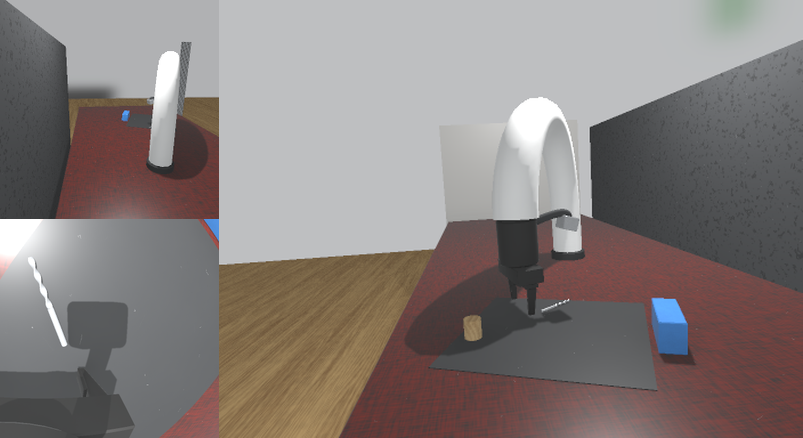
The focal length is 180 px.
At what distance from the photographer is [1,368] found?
12.8 centimetres

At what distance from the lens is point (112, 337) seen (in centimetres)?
15.0

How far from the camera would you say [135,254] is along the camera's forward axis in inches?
5.29

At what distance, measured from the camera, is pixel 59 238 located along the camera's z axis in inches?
4.43

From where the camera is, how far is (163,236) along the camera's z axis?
13.8cm

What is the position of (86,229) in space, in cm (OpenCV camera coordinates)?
(-1.2, -6.9, 11.7)

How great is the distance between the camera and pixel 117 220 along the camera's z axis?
12.2 centimetres

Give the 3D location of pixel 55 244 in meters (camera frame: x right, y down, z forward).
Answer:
(-0.034, -0.058, 0.113)

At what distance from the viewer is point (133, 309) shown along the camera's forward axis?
0.148 m

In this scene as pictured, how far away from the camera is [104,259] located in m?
0.128

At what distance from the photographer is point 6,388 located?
136 mm
